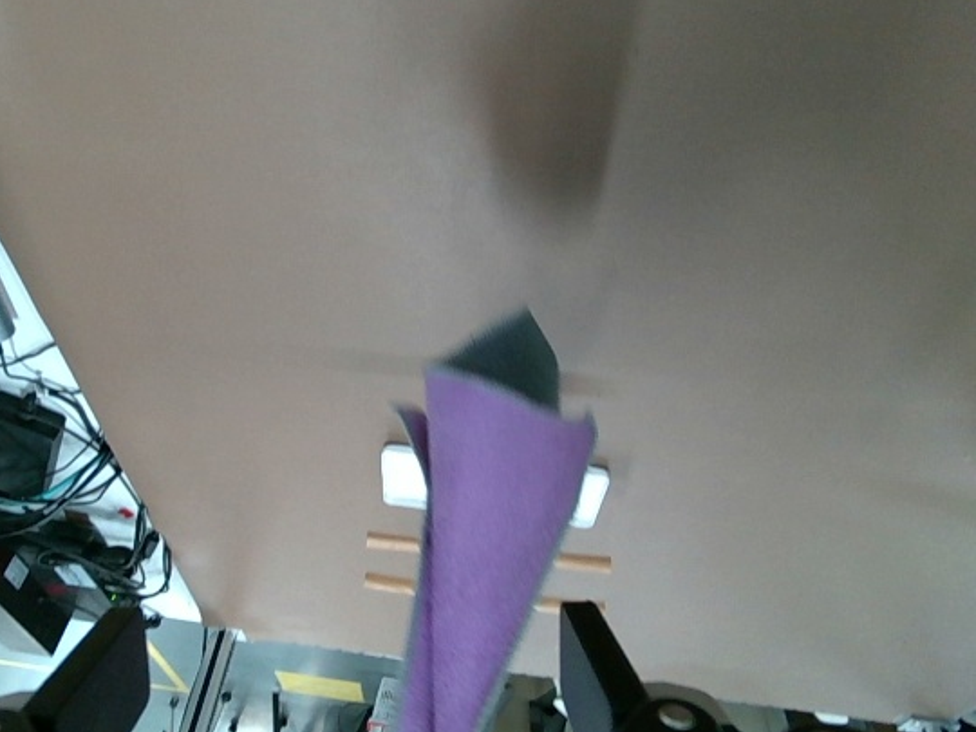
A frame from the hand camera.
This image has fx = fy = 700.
Is the target, the towel near (492,553), left or right of where the fingers are?
right
Tell me how much farther the gripper must advance to line up with the towel near (492,553). Give it in centimetres. Leave out the unit.
9.1
